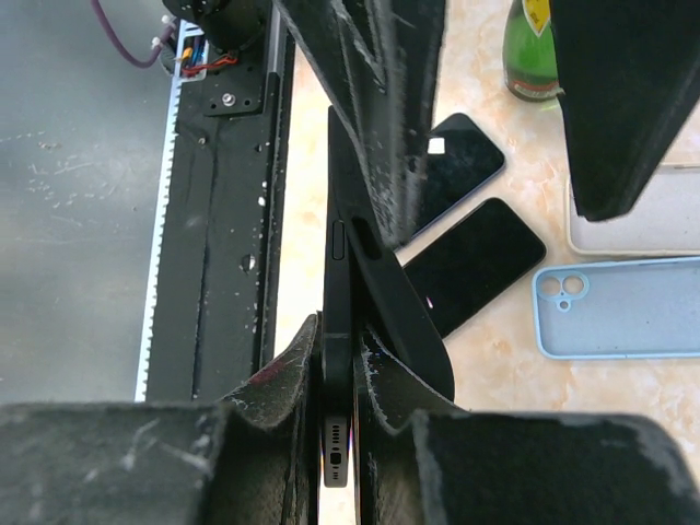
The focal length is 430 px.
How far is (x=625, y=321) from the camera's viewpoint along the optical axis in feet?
1.110

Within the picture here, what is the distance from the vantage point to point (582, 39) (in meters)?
0.107

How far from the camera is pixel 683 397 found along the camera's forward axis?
32.4 cm

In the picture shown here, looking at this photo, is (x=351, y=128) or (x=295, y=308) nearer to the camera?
(x=351, y=128)

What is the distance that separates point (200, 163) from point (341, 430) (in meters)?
0.419

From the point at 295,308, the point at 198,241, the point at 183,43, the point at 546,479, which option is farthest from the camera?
the point at 183,43

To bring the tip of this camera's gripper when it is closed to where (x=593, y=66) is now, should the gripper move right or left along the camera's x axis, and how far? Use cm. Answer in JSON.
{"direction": "right", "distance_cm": 6.4}

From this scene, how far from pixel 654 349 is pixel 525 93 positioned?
0.237 meters

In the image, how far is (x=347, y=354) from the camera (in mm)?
101

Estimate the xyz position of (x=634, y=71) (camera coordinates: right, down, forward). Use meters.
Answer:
(0.064, -0.043, 0.094)

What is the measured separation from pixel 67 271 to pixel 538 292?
49.4 centimetres

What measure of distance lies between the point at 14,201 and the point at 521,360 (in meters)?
0.596

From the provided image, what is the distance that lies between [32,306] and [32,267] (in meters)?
0.046

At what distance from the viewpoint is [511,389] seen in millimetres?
355

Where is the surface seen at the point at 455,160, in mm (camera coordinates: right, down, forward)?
(97, -97, 391)

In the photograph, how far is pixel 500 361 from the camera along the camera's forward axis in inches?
14.18

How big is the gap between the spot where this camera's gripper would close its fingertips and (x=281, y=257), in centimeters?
28.6

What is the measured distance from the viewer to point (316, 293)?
411 mm

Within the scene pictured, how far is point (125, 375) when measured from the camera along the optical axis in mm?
442

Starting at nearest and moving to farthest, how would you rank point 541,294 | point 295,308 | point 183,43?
1. point 541,294
2. point 295,308
3. point 183,43

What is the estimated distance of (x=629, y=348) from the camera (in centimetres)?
33.5

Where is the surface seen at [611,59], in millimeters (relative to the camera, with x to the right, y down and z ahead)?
(62, -49, 100)

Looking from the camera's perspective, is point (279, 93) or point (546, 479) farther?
point (279, 93)

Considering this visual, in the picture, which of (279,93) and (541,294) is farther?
(279,93)

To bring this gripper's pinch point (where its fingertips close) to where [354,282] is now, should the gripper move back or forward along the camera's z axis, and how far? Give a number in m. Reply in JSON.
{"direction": "back", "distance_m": 0.023}

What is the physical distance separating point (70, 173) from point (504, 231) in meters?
0.491

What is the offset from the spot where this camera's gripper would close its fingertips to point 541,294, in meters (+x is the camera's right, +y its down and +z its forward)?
(0.165, 0.004, 0.209)
